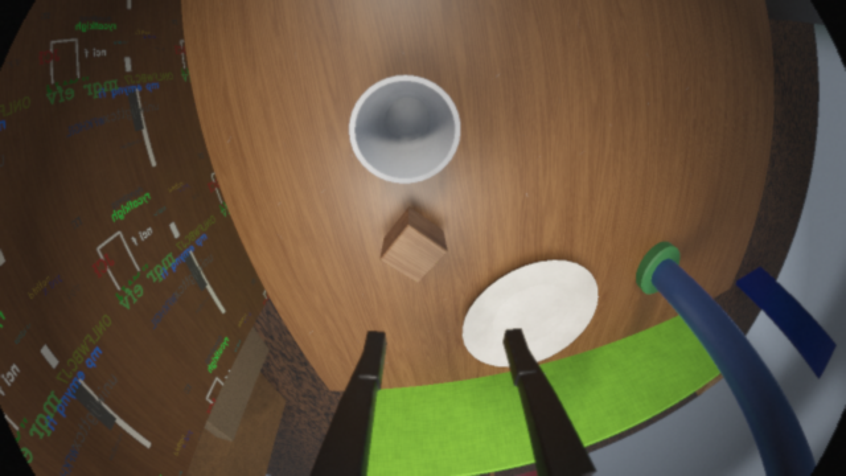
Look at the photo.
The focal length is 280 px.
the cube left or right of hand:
Left.
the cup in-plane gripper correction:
29 mm to the left; 90 mm up.
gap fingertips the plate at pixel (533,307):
264 mm.
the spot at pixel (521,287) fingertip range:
228 mm.
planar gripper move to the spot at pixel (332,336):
145 mm to the left; 188 mm down.
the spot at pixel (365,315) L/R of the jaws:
Left.
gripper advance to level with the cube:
126 mm.
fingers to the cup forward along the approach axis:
165 mm.
